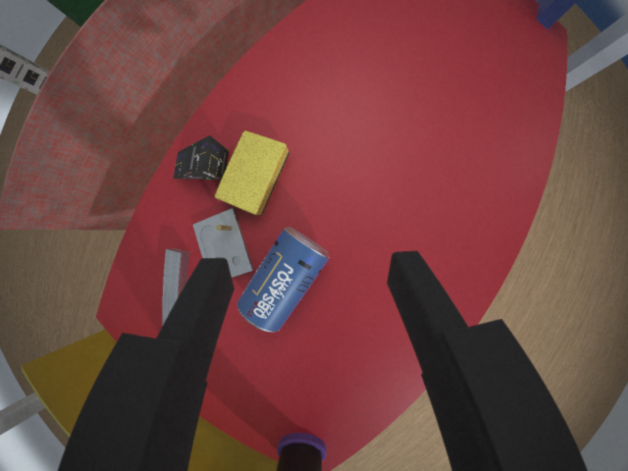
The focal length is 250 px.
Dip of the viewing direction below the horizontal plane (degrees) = 87
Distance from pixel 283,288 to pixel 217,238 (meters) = 0.133
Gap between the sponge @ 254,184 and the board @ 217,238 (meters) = 0.005
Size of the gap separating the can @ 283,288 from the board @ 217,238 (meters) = 0.015
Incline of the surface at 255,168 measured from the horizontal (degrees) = 0
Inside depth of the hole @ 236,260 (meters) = 0.004
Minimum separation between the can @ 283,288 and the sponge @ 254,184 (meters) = 0.041
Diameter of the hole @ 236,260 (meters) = 0.013
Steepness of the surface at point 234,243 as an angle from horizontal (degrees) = 0
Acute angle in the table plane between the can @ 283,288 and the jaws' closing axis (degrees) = 54
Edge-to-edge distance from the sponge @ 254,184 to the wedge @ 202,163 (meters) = 0.011
